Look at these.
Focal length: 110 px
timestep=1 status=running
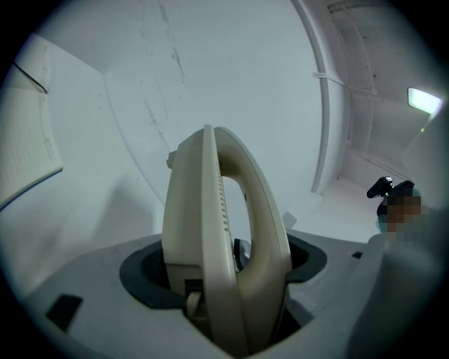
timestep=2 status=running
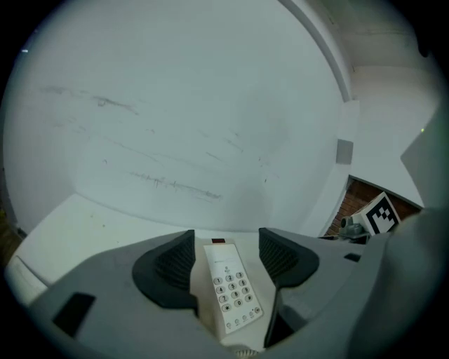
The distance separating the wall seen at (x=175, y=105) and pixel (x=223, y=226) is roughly 433 mm.
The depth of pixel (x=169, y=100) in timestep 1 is 305 mm.
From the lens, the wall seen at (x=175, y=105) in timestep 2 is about 220 mm away.
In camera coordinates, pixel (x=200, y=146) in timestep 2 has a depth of 280 mm.
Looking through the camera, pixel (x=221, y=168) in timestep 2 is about 325 mm away.
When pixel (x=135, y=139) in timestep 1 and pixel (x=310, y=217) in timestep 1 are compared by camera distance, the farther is pixel (x=310, y=217) in timestep 1.
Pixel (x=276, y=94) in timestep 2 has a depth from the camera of 303 mm.
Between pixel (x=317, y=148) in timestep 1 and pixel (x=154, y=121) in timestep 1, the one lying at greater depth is pixel (x=317, y=148) in timestep 1.
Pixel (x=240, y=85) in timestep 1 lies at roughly 369 mm from the camera.
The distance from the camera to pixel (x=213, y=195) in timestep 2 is 345 mm.
